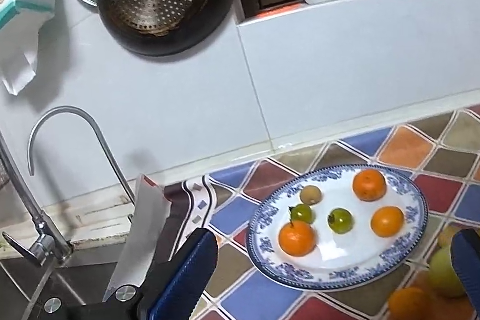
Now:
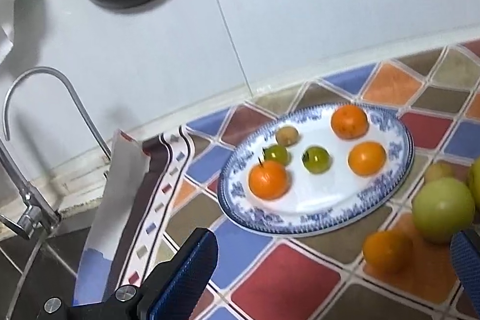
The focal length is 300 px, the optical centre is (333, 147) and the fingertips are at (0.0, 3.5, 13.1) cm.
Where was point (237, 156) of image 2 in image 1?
[262, 211]
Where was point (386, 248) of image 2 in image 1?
[406, 302]
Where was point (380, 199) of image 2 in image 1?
[400, 259]
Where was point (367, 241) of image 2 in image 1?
[390, 296]
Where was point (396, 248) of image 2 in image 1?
[415, 302]
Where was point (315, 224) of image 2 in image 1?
[343, 281]
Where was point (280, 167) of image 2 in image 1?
[308, 227]
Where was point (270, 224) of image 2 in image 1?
[301, 279]
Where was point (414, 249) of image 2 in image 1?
[431, 303]
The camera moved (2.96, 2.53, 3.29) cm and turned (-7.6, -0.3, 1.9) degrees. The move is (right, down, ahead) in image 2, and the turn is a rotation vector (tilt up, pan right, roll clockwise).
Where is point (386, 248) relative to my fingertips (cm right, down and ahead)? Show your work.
In image 1: (406, 302)
Lens distortion: too large to triangulate
Estimated depth ≈ 19.6 cm
Right of the camera ≈ 3.6 cm
Down from the camera ≈ 7.0 cm
Offset = (right, down, depth) - fingertips = (3.6, 7.0, 19.6) - (0.0, 3.5, 13.1) = (3.6, 3.5, 6.5) cm
Would closing now pinch that exact spot? no
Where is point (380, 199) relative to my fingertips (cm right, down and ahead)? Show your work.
In image 1: (400, 259)
Lens distortion: too large to triangulate
Estimated depth ≈ 25.3 cm
Right of the camera = (x - centre x) * depth / focal length = (380 - 333) * 25.3 / 300 = 4.0 cm
Down from the camera = (y - centre y) * depth / focal length = (199 - 147) * 25.3 / 300 = 4.4 cm
Offset = (right, down, depth) - fingertips = (4.0, 4.4, 25.3) - (0.0, 3.5, 13.1) = (4.0, 0.9, 12.2) cm
Would closing now pinch that exact spot? no
